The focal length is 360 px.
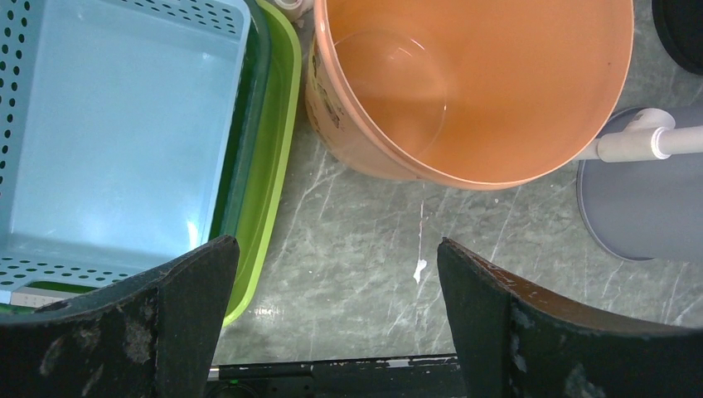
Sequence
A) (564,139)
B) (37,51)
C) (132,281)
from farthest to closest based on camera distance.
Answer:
(37,51) > (564,139) > (132,281)

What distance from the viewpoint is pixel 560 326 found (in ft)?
0.205

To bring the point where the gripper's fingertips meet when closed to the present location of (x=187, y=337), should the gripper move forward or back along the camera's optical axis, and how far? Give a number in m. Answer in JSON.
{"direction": "back", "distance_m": 0.045}

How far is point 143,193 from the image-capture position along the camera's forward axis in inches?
15.14

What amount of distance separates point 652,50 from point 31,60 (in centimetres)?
84.2

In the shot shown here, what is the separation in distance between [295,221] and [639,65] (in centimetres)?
60.2

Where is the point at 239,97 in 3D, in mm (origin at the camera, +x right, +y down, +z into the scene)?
(-106, -99, 341)

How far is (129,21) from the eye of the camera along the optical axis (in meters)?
0.363

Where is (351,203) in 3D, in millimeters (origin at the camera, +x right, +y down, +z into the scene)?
(2, 3, 472)

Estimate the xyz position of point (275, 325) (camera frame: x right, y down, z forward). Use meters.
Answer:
(-0.095, 0.158, 0.455)

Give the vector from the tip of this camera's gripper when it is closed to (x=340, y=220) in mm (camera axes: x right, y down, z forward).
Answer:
(-7, 7, 320)

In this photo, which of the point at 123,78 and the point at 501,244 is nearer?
the point at 123,78

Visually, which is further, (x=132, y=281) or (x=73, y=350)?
(x=132, y=281)

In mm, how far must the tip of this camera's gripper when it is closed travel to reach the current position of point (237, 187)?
223

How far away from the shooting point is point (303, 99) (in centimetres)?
45.1

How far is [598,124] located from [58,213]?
0.504 metres

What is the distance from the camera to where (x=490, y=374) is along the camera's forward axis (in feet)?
0.305

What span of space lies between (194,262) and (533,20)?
1.188 feet

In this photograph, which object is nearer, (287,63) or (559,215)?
(287,63)

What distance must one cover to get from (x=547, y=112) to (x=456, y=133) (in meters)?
0.148

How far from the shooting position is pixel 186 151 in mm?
390

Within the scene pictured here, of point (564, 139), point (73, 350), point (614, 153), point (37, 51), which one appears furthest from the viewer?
point (614, 153)

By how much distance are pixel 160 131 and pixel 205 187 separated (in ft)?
0.247

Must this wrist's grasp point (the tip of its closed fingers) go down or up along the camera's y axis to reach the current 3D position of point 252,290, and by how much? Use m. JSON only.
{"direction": "down", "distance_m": 0.075}

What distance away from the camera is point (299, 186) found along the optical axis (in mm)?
456

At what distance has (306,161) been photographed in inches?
18.00

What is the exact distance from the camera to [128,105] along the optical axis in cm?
37.3
